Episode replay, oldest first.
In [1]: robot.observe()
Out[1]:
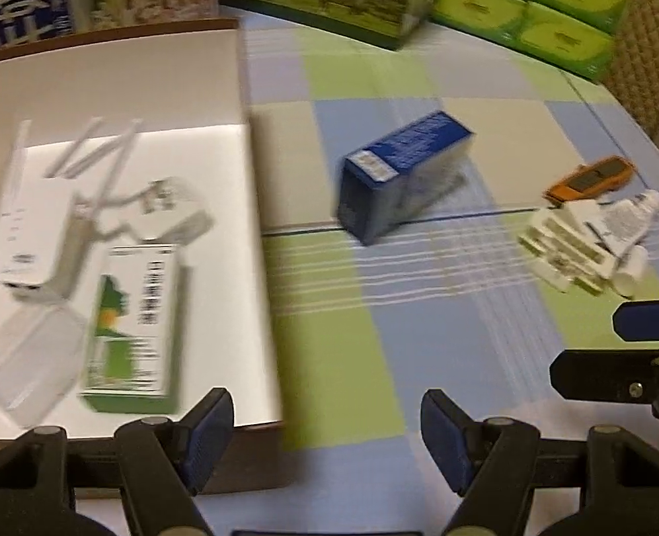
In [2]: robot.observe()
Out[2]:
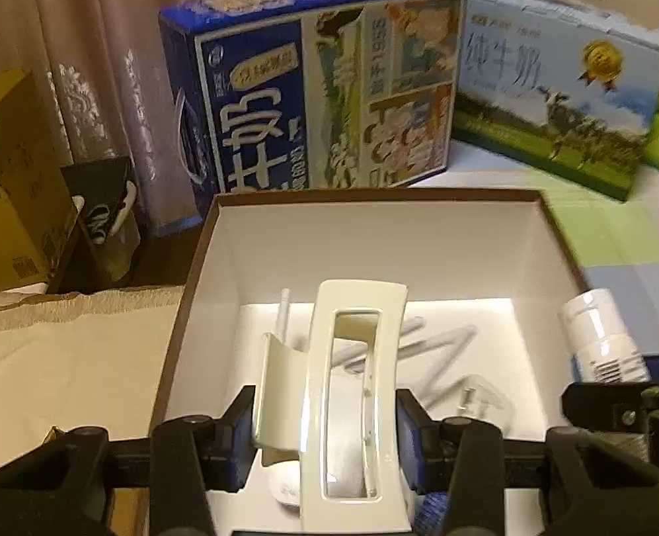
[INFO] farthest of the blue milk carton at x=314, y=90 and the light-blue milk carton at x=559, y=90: The light-blue milk carton.
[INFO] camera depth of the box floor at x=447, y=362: 37.6 centimetres.
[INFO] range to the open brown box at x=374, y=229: 36.9 centimetres.
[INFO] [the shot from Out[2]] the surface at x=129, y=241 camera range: 146.5 centimetres.
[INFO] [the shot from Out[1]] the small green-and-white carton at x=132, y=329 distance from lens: 29.2 centimetres.
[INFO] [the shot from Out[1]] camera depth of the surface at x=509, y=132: 50.6 centimetres.
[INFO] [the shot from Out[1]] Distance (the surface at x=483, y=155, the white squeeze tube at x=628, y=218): 16.0 centimetres.
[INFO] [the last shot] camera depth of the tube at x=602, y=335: 17.7 centimetres.
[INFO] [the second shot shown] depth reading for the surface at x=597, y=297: 18.7 centimetres.
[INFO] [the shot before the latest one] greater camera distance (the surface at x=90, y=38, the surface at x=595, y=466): The surface at x=90, y=38.
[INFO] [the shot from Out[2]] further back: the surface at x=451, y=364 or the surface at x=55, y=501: The surface at x=451, y=364.
